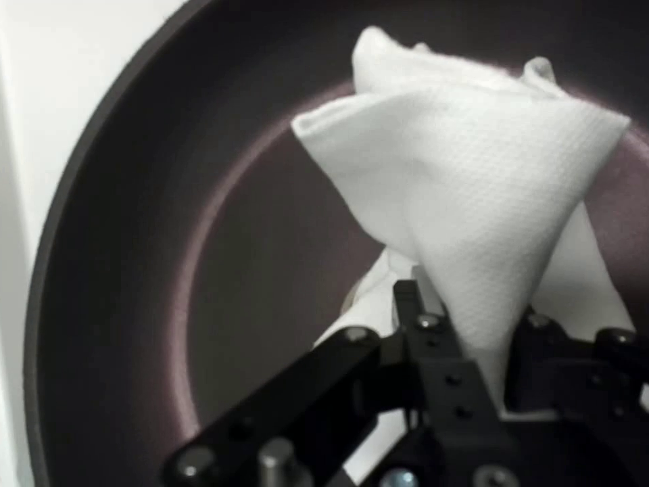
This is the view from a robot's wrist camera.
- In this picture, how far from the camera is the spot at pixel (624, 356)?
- 11 centimetres
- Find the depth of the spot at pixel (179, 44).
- 21 centimetres
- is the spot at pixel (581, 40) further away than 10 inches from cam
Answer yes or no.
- No
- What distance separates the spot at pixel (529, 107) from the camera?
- 12 centimetres
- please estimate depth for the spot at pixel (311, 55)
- 23 centimetres
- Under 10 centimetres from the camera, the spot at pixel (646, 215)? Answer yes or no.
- No
